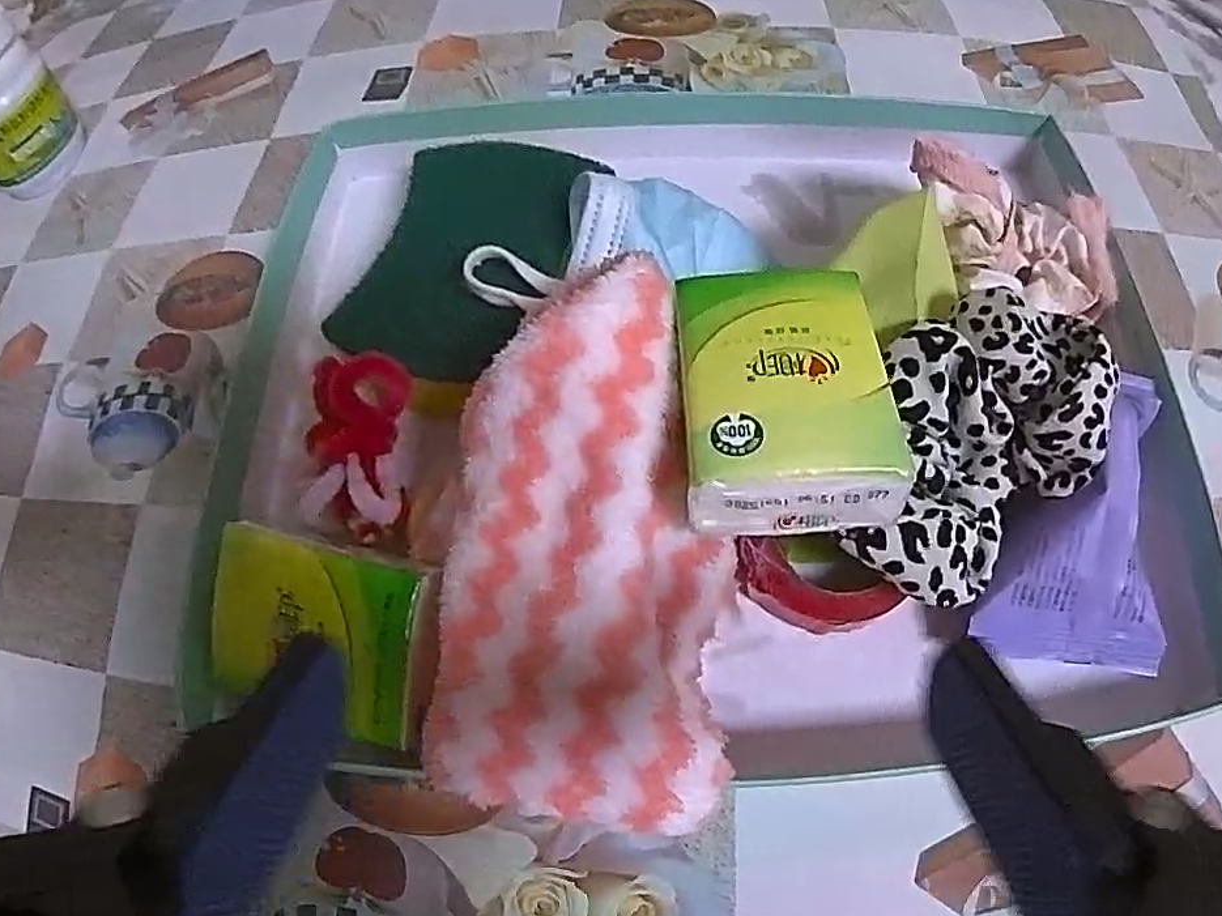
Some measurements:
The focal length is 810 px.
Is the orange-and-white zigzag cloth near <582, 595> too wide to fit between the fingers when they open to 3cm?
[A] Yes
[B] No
A
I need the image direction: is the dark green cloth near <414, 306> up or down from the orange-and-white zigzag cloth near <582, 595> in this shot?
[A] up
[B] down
A
